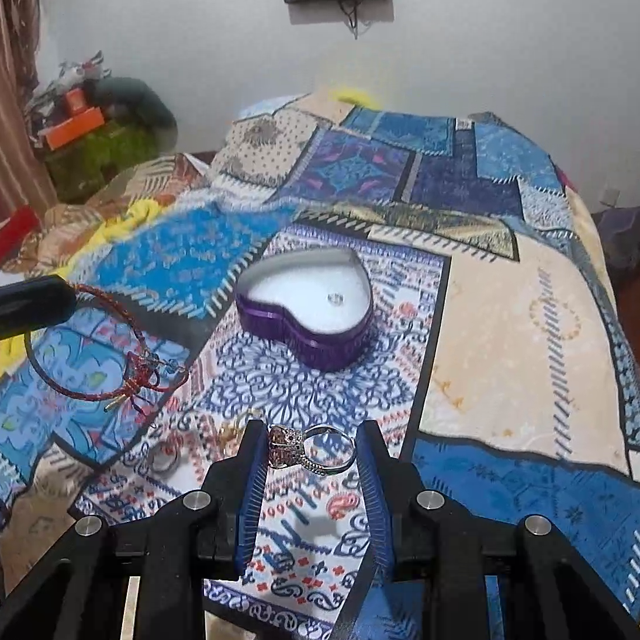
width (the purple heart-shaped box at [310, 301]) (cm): 9.3
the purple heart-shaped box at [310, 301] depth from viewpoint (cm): 25.0
